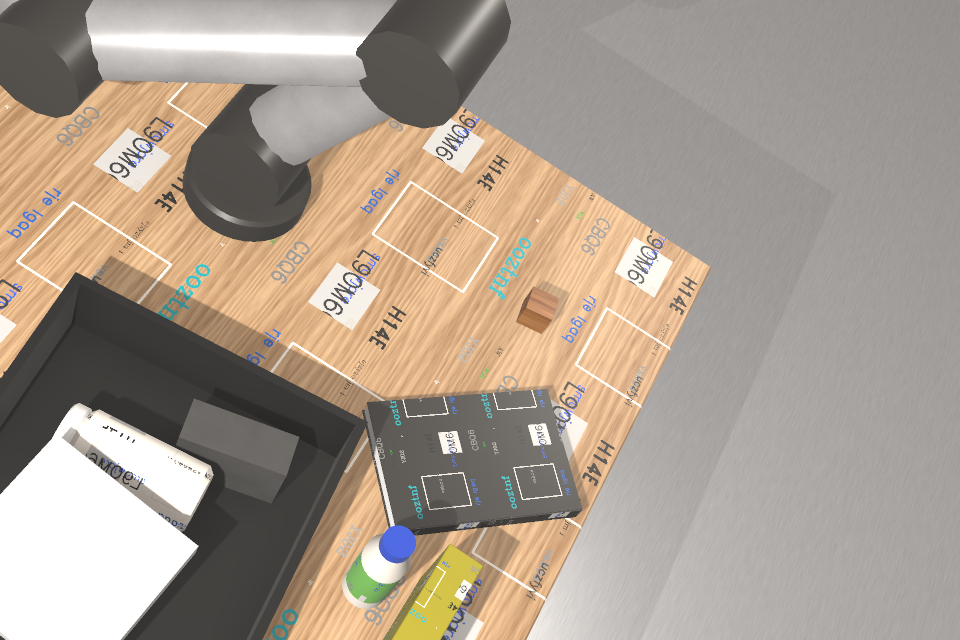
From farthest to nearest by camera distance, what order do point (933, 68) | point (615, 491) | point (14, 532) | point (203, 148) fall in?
point (933, 68) > point (615, 491) > point (203, 148) > point (14, 532)

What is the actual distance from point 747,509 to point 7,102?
148.3 centimetres

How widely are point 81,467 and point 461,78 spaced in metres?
0.454

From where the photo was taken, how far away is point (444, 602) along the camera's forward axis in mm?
1223

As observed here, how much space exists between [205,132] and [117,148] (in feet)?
0.481

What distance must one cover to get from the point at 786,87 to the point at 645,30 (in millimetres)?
336

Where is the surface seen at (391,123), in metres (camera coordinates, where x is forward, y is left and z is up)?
(1.599, 0.101, 0.223)

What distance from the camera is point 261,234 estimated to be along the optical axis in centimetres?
144.2

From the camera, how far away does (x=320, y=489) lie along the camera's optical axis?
1336 mm

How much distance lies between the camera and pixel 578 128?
2.763 meters

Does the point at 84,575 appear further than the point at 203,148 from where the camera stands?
No

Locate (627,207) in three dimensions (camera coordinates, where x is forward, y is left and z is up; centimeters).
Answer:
(270.1, -28.3, 21.6)

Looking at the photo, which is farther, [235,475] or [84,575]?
[235,475]

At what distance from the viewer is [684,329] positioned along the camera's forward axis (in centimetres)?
259.5

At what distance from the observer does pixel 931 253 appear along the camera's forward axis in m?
2.927

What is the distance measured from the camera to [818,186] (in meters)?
2.913

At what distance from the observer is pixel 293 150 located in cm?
134.5
